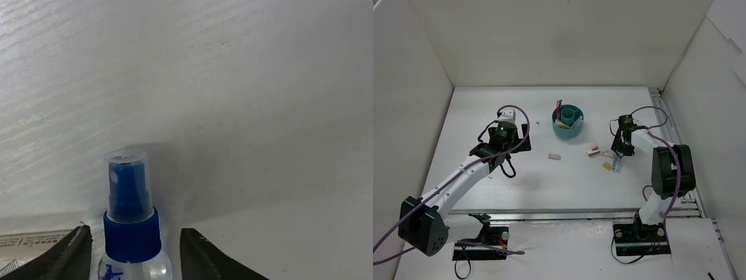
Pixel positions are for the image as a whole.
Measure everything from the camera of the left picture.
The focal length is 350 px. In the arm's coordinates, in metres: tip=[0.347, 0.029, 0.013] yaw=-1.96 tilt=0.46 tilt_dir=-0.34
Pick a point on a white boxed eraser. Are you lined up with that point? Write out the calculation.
White boxed eraser: at (4, 245)
Where the gripper would land: (134, 234)
Offset right in the image ≈ -0.059 m
Offset up in the image ≈ -0.008 m
Image right, in the arm's axes = (cos(yaw), sin(yaw)) = (cos(-1.96), sin(-1.96)) = (-0.379, -0.925)
Image up, in the arm's axes = (-sin(yaw), cos(yaw)) = (0.925, -0.379)
Move = offset right * image right + offset up * image up = -0.059 * (-0.379, -0.925) + (-0.008) * (0.925, -0.379) = (0.015, 0.058) m
New position = tip + move = (0.347, 0.029) + (0.015, 0.058) = (0.362, 0.087) m
Distance to move = sqrt(0.015^2 + 0.058^2) = 0.060 m
Lined up (within 0.02 m)? 0.060 >= 0.02, so no
